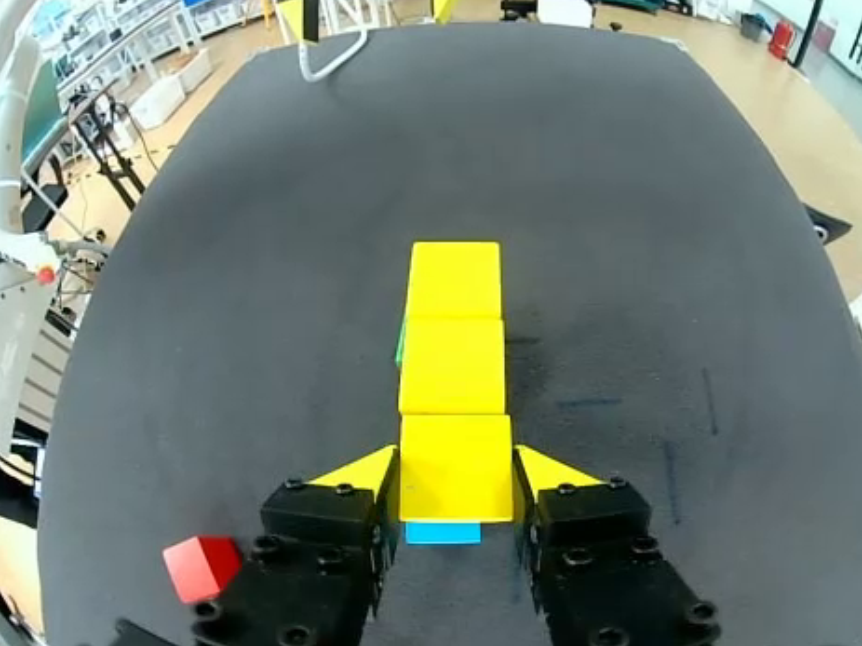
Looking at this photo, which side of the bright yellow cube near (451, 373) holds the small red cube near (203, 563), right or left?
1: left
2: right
1

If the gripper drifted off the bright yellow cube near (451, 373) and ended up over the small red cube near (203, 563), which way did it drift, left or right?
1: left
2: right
1

